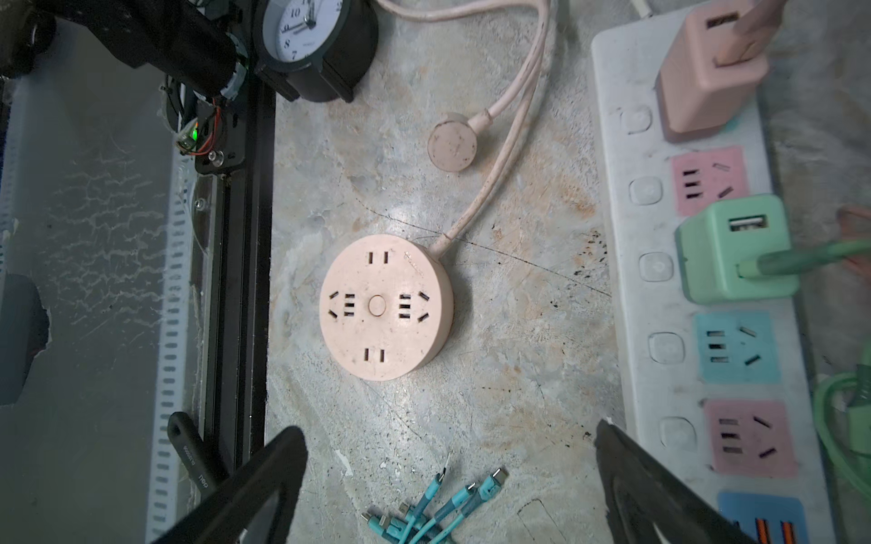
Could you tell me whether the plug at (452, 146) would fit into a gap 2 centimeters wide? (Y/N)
N
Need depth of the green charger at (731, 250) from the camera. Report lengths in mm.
The camera sees the green charger at (731, 250) at a depth of 128 millimeters.
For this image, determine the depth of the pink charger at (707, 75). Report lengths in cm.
The pink charger at (707, 75) is at a depth of 13.3 centimeters.
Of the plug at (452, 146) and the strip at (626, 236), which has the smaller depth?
Of the strip at (626, 236) and the plug at (452, 146), the one nearer the lens is the strip.
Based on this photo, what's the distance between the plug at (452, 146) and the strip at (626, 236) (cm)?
The distance separating the plug at (452, 146) and the strip at (626, 236) is roughly 12.7 centimeters.
